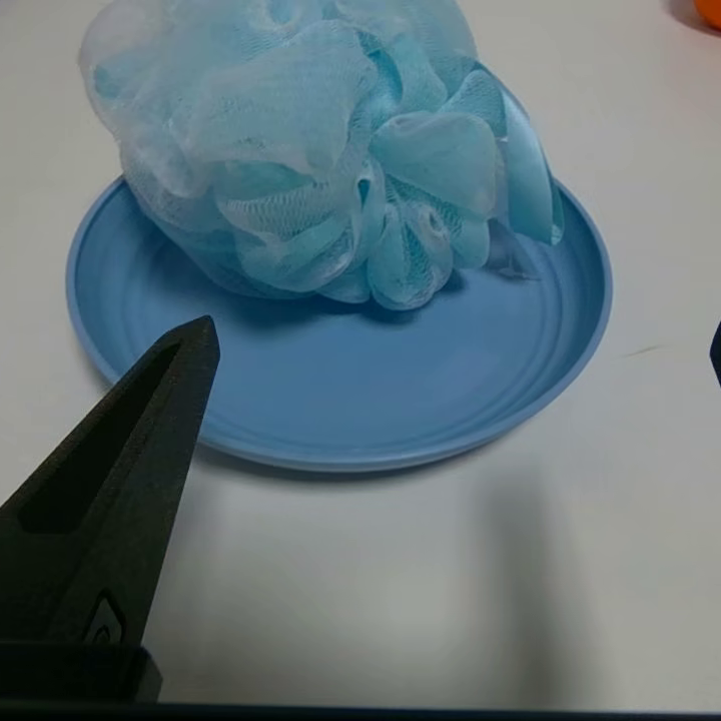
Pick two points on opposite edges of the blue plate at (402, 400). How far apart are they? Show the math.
Actual size ≈ 17.4 cm
Edges: (73, 326), (605, 330)
Size in pixels = sqrt((605 - 73)^2 + (330 - 326)^2) = 532 px
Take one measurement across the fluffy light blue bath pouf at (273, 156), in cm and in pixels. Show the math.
Actual size ≈ 13.9 cm
Edges: (119, 156), (544, 156)
Size in pixels = 544 - 119 = 425 px
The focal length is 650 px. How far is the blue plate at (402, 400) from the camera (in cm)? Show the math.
Distance from the camera = focal length * actual size / size in pixels = 650 * 17.4 / 532 = 21.3 cm
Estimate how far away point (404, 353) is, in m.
0.241
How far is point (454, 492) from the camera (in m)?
0.209
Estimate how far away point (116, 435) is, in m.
0.090
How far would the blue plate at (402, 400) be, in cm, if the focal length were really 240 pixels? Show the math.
Distance from the camera = focal length * actual size / size in pixels = 240 * 17.4 / 532 = 7.8 cm
